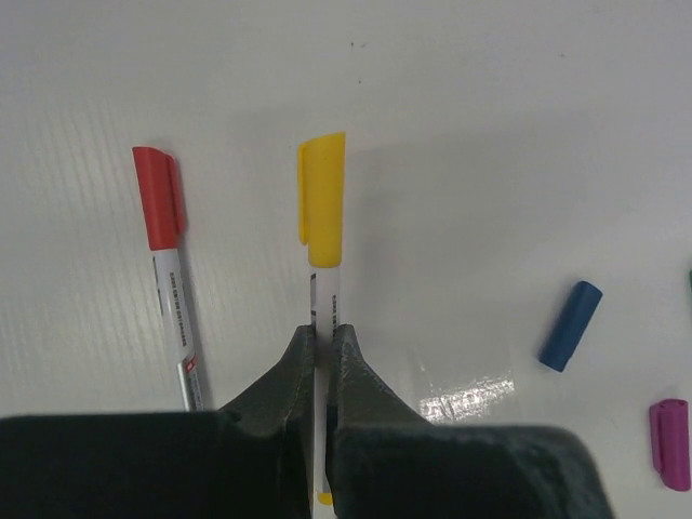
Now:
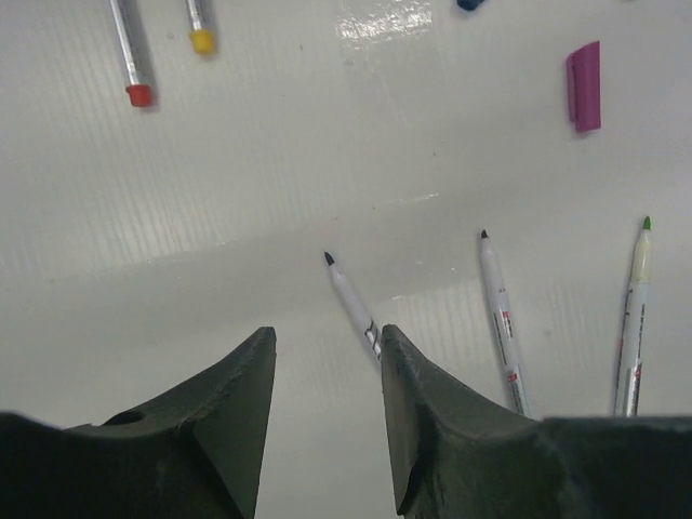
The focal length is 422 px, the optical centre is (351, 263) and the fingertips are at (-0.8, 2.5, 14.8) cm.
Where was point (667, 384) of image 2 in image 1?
out of view
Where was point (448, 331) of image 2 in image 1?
out of view
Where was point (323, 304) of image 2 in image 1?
out of view
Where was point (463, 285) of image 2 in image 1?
out of view
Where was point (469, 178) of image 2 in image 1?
out of view
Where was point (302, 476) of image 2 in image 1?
out of view
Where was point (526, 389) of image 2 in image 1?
out of view
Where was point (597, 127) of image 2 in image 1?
[686, 489]
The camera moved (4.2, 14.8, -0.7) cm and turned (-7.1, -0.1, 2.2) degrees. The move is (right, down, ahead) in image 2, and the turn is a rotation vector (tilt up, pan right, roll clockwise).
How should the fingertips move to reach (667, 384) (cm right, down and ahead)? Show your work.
Same point in image 1: out of view, so can't triangulate
Depth: about 24.4 cm
Right of the camera: about 18.6 cm
Down from the camera: about 7.1 cm
From the fingertips = (right, down, depth) - fingertips = (18.6, 7.1, 24.4) - (-0.8, 2.5, 14.8) = (19.4, 4.6, 9.6) cm
Between the fingers? no
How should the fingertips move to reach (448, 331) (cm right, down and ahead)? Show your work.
Same point in image 1: out of view, so can't triangulate
Depth: about 22.7 cm
Right of the camera = (x - centre x) * depth / focal length = (448 - 351) * 22.7 / 422 = 5.2 cm
Down from the camera = (y - centre y) * depth / focal length = (331 - 263) * 22.7 / 422 = 3.7 cm
From the fingertips = (right, down, depth) - fingertips = (5.2, 3.7, 22.7) - (-0.8, 2.5, 14.8) = (6.0, 1.2, 7.9) cm
Between the fingers? no
